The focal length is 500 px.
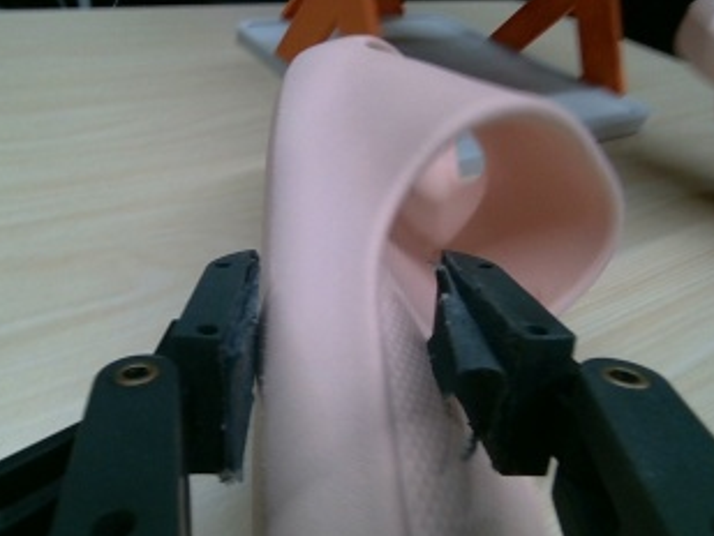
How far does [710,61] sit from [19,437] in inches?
13.76

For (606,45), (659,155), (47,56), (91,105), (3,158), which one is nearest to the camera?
(3,158)

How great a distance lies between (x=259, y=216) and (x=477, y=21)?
473 mm

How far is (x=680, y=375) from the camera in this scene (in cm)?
21.4

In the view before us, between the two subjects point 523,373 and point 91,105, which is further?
point 91,105

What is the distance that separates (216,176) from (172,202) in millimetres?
32

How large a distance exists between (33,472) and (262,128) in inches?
10.95

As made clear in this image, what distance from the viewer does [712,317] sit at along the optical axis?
24.7cm

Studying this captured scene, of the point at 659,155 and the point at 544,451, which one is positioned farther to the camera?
the point at 659,155

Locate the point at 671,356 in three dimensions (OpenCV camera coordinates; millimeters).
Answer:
(129, 37, 222)

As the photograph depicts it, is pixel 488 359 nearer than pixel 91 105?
Yes

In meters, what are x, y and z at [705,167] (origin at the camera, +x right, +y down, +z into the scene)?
(0.244, -0.071, 0.378)

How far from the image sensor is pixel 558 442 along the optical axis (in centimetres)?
7.8

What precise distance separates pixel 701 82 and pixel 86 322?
61.4 centimetres

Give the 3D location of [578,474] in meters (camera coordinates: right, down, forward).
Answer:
(0.030, 0.029, 0.073)

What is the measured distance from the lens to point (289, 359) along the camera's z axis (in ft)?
0.29

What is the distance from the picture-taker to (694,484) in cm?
5.6

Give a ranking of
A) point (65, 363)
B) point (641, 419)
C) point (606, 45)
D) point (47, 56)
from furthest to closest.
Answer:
point (606, 45) → point (47, 56) → point (65, 363) → point (641, 419)

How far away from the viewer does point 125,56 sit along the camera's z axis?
36.6 cm

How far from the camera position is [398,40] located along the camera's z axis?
462 millimetres

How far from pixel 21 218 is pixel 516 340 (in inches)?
8.80

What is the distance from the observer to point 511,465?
0.08 meters

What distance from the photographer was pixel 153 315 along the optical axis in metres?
0.19
